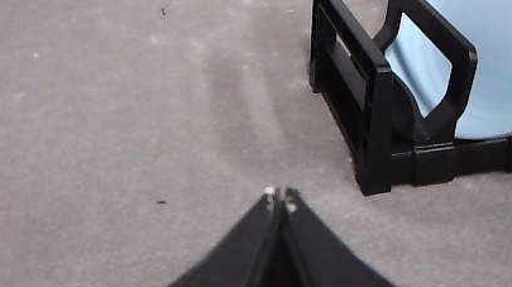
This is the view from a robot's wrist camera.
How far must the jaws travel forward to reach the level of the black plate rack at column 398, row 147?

The black plate rack at column 398, row 147: 16.6cm.

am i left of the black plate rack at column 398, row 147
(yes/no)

yes

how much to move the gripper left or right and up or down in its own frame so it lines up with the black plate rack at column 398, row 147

It's 6.4cm to the right and 6.5cm down in the gripper's frame.

